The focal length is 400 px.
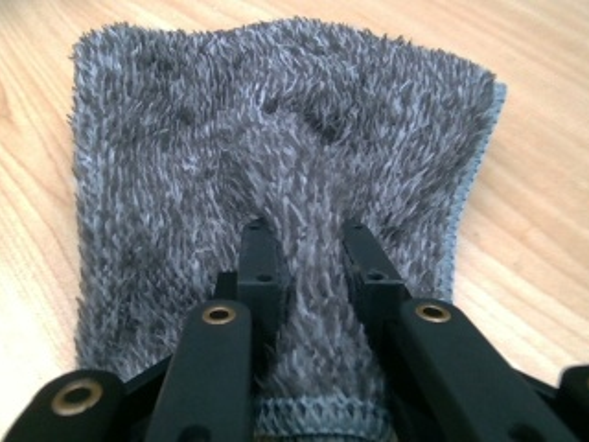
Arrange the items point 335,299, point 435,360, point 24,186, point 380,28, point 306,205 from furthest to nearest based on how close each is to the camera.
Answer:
point 380,28
point 24,186
point 306,205
point 335,299
point 435,360

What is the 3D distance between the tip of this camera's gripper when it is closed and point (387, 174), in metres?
0.037

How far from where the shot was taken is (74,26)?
18.5cm

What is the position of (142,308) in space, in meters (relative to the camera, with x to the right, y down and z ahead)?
(-0.036, 0.021, 0.093)

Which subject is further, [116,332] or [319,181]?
[319,181]

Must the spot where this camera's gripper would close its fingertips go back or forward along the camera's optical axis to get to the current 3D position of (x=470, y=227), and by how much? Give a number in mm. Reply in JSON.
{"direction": "forward", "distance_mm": 37}

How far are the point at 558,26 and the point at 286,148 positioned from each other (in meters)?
0.199

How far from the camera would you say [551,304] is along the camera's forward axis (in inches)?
5.41

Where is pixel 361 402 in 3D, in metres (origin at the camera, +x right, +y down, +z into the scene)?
(0.012, 0.033, 0.073)

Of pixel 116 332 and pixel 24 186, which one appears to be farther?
pixel 24 186

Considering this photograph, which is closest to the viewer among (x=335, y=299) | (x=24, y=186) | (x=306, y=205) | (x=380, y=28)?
(x=335, y=299)

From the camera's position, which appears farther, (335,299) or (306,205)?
(306,205)

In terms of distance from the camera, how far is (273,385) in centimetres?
7.4

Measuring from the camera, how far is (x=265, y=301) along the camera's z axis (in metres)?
0.075

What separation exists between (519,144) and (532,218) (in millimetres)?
38

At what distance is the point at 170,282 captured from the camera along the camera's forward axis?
0.095 metres

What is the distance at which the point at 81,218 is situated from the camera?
4.10 inches

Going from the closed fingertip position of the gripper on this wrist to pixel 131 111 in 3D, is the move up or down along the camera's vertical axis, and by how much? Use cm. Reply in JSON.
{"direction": "up", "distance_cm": 4.3}

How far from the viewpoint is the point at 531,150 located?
175mm

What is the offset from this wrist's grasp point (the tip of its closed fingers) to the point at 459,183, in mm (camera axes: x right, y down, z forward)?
(49, -18, 15)

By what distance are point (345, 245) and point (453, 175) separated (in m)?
0.057

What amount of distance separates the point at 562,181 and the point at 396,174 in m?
0.086

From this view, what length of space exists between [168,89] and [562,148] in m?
0.165

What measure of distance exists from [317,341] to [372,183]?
0.062 metres

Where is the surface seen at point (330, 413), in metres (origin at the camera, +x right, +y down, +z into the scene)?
(0.006, 0.034, 0.071)

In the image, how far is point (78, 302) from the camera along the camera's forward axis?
4.19 inches

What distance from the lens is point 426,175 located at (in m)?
0.127
